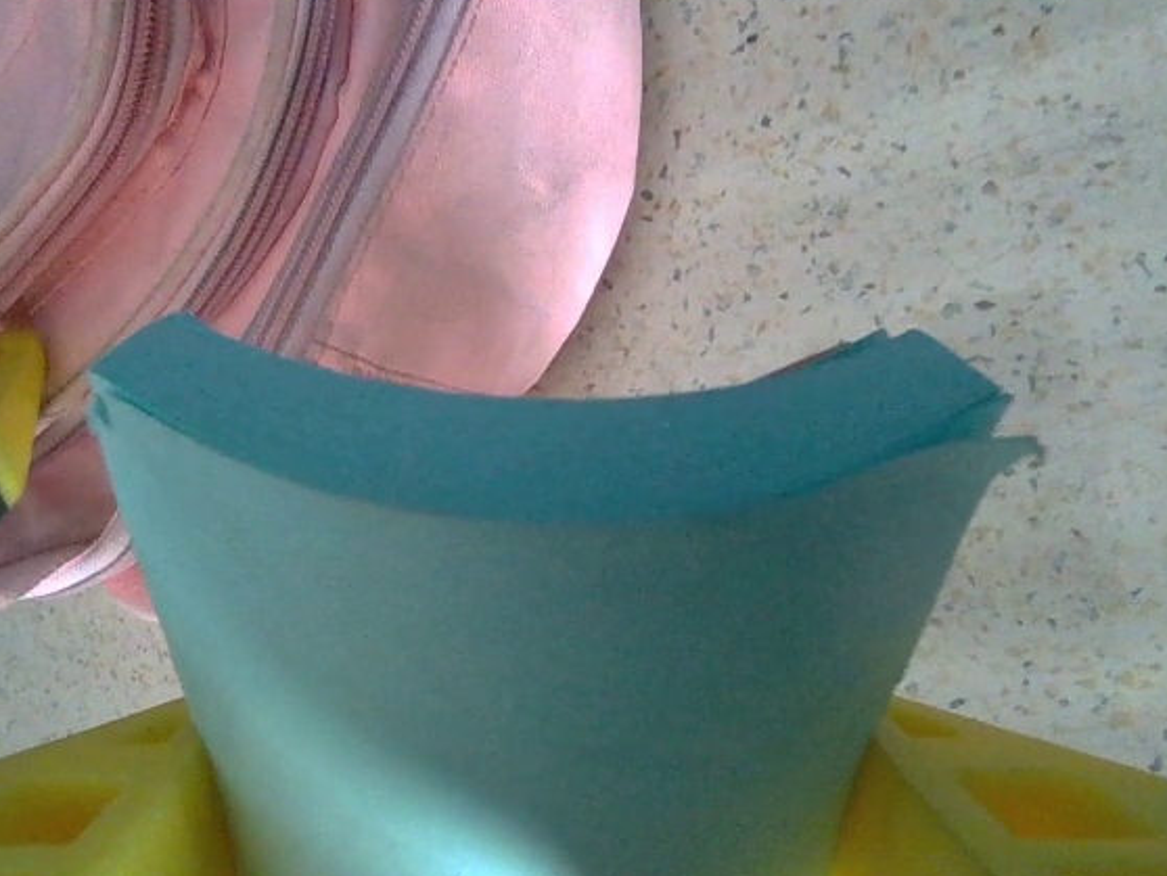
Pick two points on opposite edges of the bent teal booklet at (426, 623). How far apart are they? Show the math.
True size ≈ 6.4 cm
Opposite edges: (161, 618), (916, 633)
Size in pixels = √((916 - 161)² + (633 - 618)²) = 755 px
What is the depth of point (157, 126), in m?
0.167
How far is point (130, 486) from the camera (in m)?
0.065
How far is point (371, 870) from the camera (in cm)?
6.8
